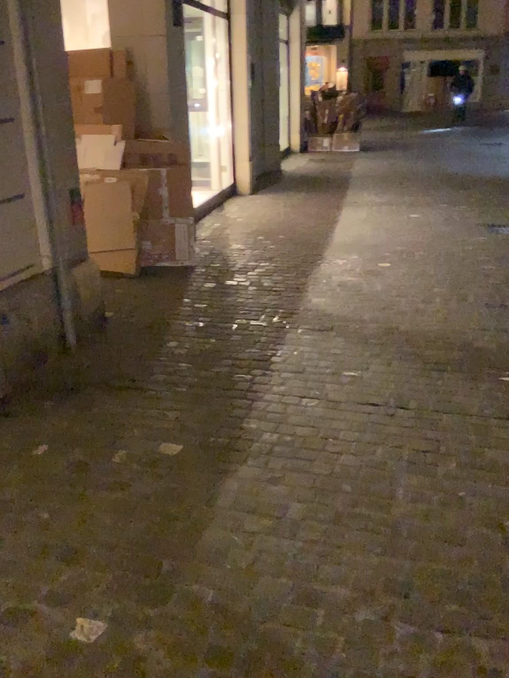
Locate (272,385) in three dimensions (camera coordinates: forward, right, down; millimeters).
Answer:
(3476, 90, 227)

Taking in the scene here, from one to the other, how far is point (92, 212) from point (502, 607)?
133 inches

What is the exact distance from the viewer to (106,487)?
2.60 m

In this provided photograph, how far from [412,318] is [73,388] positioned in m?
2.18

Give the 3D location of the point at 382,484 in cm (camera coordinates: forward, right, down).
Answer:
(261, 48, 54)

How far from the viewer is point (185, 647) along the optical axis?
184cm

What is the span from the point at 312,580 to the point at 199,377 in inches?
64.0

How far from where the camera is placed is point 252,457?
2.80 m

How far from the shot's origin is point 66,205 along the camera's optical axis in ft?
13.1

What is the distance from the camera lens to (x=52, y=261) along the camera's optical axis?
12.5ft

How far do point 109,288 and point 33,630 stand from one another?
3.15 m

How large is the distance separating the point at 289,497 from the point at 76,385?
1.44 meters

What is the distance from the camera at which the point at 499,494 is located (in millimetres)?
2531

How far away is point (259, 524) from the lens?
238 cm

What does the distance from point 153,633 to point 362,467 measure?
1120 mm

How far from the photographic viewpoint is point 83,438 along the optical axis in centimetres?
297

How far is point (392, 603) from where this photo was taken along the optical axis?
1998 millimetres

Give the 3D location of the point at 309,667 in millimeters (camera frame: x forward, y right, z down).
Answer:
(1775, 139, 833)
